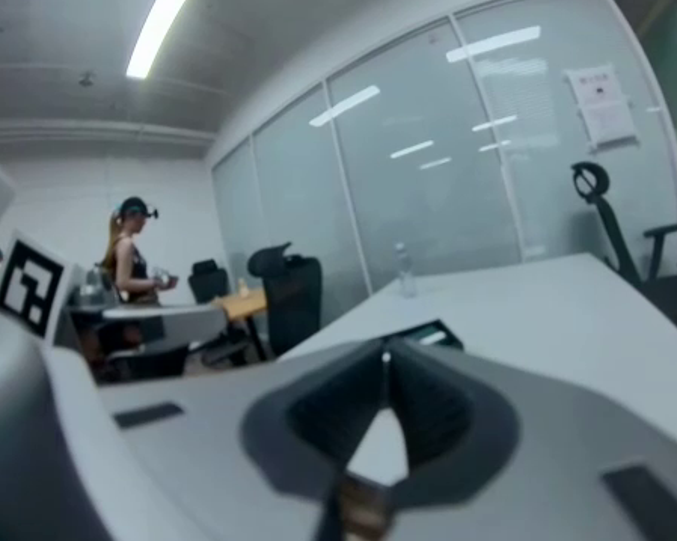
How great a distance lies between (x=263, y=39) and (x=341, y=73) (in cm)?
149.9

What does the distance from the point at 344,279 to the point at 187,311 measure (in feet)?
5.679

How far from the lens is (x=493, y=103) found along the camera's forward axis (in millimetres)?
863

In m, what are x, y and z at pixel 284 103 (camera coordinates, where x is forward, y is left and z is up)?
(1.809, 0.585, 1.553)

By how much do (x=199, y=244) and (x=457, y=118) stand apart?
3.332m

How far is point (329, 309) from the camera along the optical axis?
6.835ft

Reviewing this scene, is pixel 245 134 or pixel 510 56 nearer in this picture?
pixel 510 56

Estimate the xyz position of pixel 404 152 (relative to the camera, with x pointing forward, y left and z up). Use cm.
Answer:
(129.3, -41.7, 76.5)

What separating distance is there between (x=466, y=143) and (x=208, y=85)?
357.7 cm

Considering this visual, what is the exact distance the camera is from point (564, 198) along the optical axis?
2.594 feet

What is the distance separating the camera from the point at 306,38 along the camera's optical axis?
1.495 metres

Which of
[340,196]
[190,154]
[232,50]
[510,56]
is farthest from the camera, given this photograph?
[190,154]

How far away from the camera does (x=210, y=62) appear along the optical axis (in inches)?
82.16

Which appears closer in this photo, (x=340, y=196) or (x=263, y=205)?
(x=340, y=196)

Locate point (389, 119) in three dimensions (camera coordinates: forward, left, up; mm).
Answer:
(1287, -318, 1019)

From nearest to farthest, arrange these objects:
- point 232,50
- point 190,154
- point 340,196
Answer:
point 340,196, point 232,50, point 190,154

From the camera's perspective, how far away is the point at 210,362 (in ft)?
3.710

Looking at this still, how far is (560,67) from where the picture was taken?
0.542m

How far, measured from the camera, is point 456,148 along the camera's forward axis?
3.565 ft

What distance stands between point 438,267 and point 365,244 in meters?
0.562

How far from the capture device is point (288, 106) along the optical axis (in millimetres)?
1808

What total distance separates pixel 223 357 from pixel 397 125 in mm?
1734

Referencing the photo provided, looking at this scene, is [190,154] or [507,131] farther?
[190,154]
